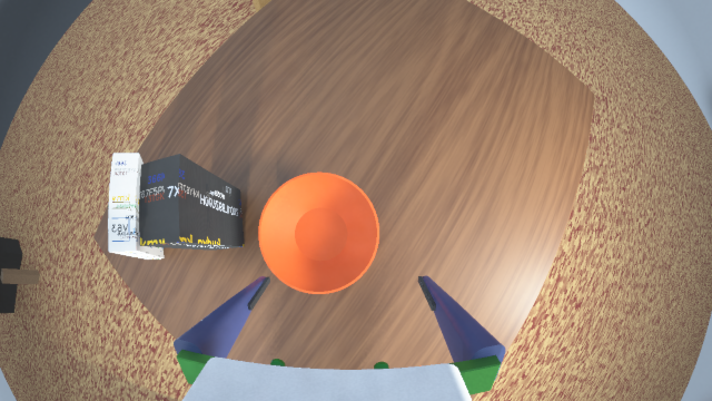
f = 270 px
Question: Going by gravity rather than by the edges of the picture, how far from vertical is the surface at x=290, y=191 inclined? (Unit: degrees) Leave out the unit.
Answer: 40

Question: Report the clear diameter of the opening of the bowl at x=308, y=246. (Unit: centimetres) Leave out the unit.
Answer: 12.4

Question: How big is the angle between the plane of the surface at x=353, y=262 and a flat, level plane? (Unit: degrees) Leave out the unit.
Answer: 45

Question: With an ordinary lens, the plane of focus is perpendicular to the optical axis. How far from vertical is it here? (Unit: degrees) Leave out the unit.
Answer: 79

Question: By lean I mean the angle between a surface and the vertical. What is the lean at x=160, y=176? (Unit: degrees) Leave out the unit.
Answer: 90

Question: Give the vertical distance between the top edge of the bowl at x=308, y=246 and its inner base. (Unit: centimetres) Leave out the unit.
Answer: 3.2

